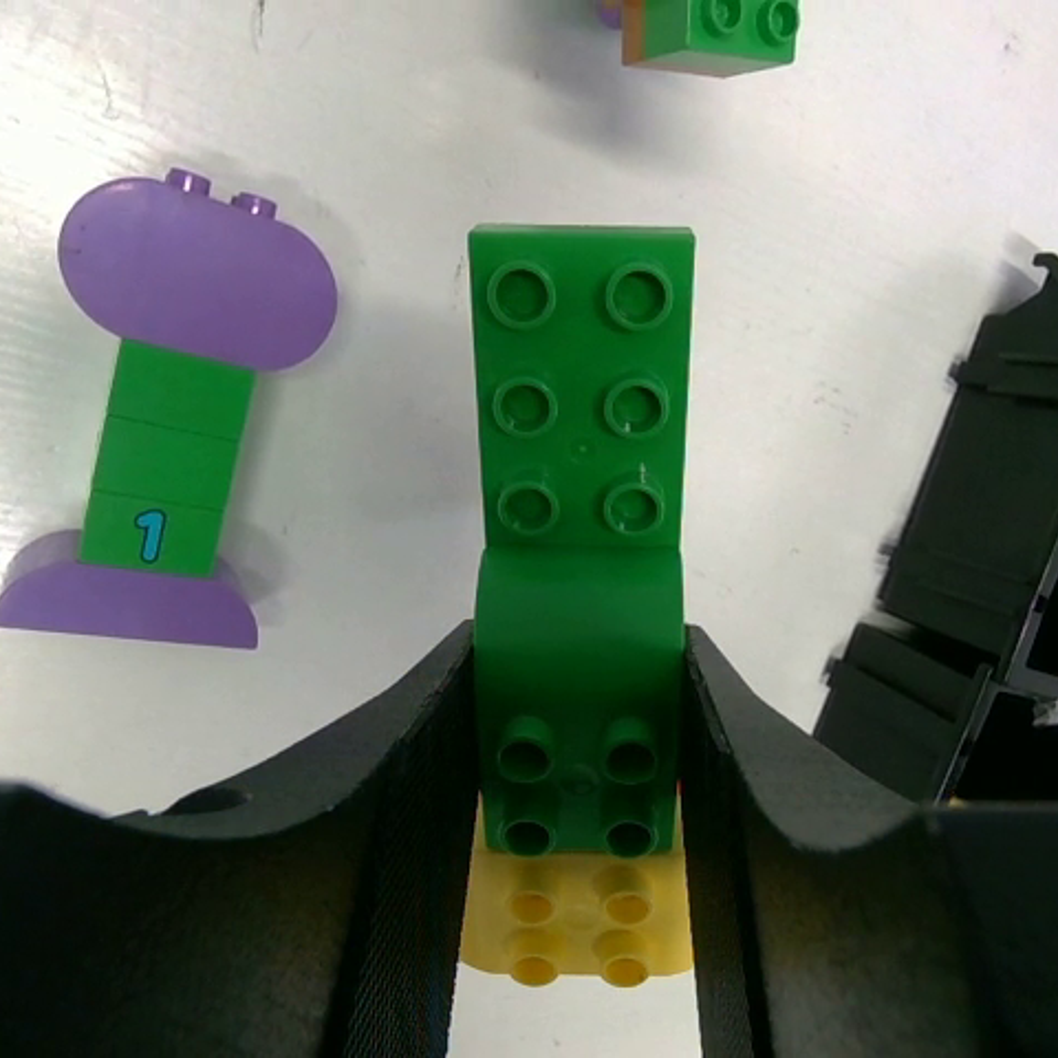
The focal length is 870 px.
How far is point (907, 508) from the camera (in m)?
0.402
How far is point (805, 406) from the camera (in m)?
0.357
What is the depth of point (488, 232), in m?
0.114
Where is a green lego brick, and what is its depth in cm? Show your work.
Pixel: (131, 530)
Edges: (147, 568), (156, 501)
Span in the image = √((156 - 147)² + (568 - 501)²) = 68 px
Physical span ≈ 1.8 cm
Depth = focal length · physical span / span in the image = 870 · 1.8 / 68 = 23.0 cm
